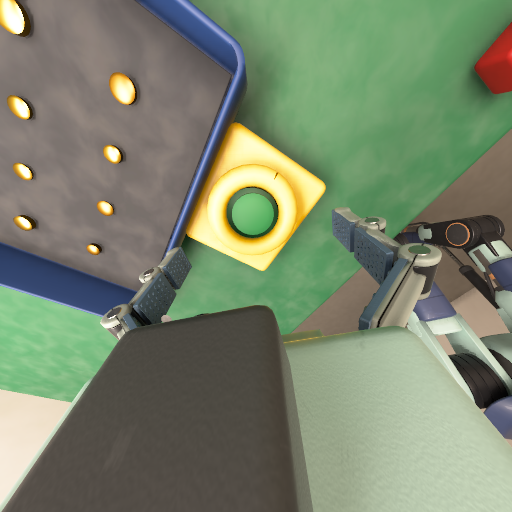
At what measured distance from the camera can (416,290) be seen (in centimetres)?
8.0

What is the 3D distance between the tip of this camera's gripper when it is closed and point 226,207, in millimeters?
79

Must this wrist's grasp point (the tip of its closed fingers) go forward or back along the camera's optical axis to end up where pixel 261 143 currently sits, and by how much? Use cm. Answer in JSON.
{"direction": "forward", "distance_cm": 3.7}

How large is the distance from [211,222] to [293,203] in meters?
0.101

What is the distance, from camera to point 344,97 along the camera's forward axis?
0.221m

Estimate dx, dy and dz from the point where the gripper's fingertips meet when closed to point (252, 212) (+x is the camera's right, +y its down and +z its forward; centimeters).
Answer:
(-0.4, -3.8, 5.2)

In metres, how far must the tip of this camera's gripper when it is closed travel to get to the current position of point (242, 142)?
0.119

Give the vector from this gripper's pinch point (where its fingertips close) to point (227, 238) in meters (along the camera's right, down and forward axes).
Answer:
(-0.036, -0.008, 0.063)

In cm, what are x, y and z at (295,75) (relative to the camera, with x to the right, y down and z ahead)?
(4.5, -20.6, 21.1)

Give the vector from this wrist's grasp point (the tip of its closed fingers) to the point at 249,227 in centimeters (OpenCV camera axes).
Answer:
(-0.8, -2.2, 6.1)

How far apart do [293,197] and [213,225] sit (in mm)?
102

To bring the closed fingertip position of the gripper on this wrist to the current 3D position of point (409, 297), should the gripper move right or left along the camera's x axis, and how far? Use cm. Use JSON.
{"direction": "right", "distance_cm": 6.5}

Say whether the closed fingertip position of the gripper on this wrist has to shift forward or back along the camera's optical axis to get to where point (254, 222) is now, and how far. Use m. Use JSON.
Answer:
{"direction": "forward", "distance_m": 0.058}

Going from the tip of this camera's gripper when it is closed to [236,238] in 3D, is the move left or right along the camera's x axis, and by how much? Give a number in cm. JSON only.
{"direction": "left", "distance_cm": 2.5}

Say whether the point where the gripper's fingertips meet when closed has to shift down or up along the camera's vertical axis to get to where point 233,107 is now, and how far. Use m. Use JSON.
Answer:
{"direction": "up", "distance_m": 0.134}

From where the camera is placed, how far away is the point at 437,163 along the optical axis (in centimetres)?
26.0

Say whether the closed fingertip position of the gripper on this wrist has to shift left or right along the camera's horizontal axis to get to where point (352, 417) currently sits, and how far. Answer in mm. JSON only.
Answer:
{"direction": "right", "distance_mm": 18}

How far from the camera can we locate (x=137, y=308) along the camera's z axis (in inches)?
4.46

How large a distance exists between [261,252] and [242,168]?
10.3 centimetres

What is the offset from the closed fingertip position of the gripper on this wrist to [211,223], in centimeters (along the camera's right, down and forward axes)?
(-5.5, -2.6, 5.5)
